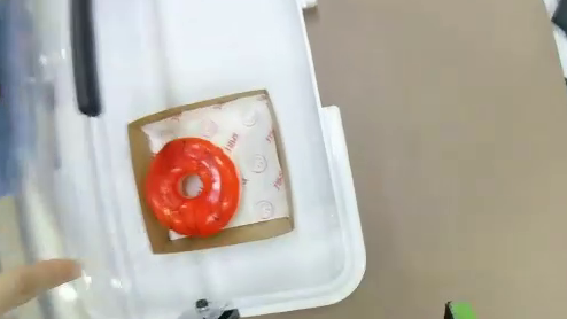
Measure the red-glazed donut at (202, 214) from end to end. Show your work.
Physical span: about 8.6 cm
Opposite edges: (178, 232), (208, 142)
Span in the image = sqrt((208 - 178)^2 + (232 - 142)^2) = 95 px
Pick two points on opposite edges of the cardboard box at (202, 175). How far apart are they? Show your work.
Physical span: about 14.6 cm
Opposite edges: (137, 189), (285, 159)
Span in the image = sqrt((285 - 137)^2 + (189 - 159)^2) = 151 px
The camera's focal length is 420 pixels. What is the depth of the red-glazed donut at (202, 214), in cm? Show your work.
Depth = focal length * physical span / span in the image = 420 * 8.6 / 95 = 38.0 cm
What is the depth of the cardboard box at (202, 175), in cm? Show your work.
Depth = focal length * physical span / span in the image = 420 * 14.6 / 151 = 40.6 cm
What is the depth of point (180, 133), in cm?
39.9
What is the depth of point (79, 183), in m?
0.41
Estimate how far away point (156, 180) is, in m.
0.37
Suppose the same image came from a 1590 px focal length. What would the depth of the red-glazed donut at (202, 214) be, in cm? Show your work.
Depth = focal length * physical span / span in the image = 1590 * 8.6 / 95 = 143.9 cm
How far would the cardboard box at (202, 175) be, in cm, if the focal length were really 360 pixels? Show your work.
Depth = focal length * physical span / span in the image = 360 * 14.6 / 151 = 34.8 cm
